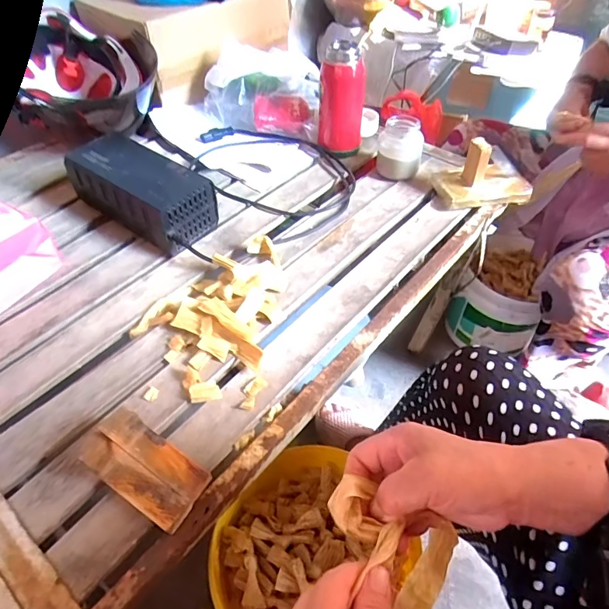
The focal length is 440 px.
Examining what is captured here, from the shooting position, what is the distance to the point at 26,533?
1.373 ft

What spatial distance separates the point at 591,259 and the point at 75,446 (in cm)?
74.6

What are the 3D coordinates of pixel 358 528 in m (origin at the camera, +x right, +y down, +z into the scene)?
(0.034, 0.141, 0.276)

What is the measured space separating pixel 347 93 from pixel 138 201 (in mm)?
399

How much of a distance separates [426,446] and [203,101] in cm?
81.3

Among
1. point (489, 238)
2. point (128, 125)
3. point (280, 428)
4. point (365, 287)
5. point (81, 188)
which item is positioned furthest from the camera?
point (489, 238)

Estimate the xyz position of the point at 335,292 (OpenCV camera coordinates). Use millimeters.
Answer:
(43, -17, 612)

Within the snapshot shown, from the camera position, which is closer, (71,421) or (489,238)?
(71,421)

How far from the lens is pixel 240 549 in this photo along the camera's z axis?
53.5 cm

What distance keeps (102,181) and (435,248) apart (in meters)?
0.501

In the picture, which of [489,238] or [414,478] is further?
[489,238]

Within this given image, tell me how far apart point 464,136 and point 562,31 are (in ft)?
2.418

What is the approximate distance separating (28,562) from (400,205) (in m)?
0.663

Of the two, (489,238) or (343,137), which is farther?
(489,238)

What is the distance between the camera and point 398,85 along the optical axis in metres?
1.237

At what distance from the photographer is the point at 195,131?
2.844ft

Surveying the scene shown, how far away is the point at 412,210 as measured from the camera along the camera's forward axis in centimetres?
73.1

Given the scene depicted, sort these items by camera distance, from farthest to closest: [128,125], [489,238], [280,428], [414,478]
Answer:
[489,238], [128,125], [280,428], [414,478]

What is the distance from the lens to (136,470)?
0.434 m

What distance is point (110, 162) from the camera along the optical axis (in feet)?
2.103

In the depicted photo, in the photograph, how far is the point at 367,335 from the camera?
566mm

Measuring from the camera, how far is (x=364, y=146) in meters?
0.850

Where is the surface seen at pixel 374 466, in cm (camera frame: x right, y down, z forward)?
(4.9, 11.4, 30.8)
